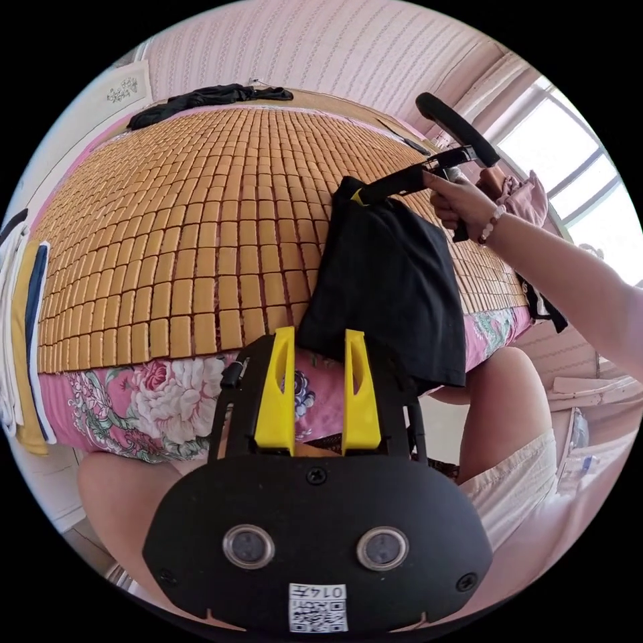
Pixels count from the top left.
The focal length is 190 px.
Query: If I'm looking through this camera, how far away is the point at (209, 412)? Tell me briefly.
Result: The z-distance from the camera to the point at (209, 412) is 167 mm.
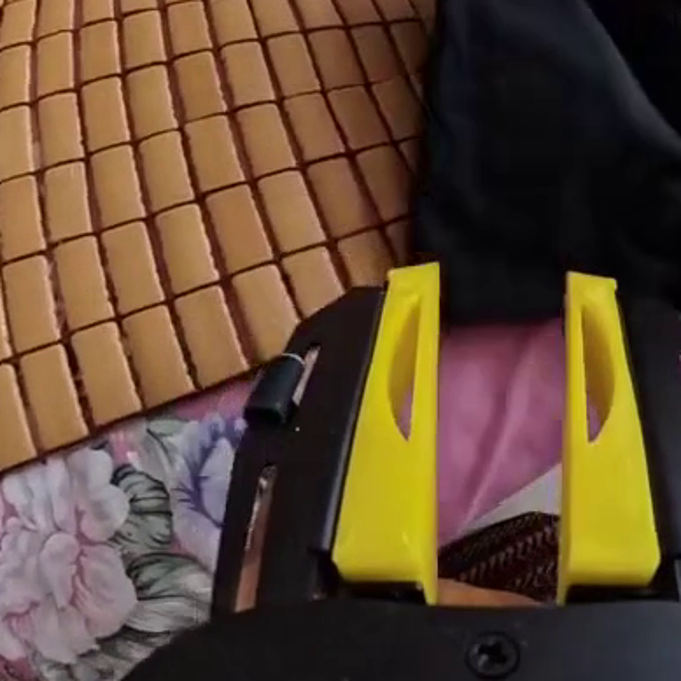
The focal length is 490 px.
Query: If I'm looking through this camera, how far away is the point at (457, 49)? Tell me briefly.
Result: The z-distance from the camera to the point at (457, 49) is 238 mm.
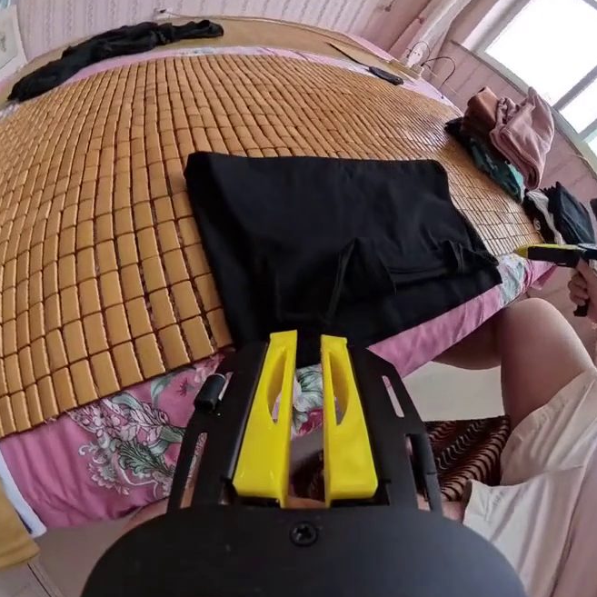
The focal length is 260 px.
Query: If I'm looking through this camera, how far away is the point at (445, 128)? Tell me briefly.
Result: The z-distance from the camera to the point at (445, 128) is 836 mm.
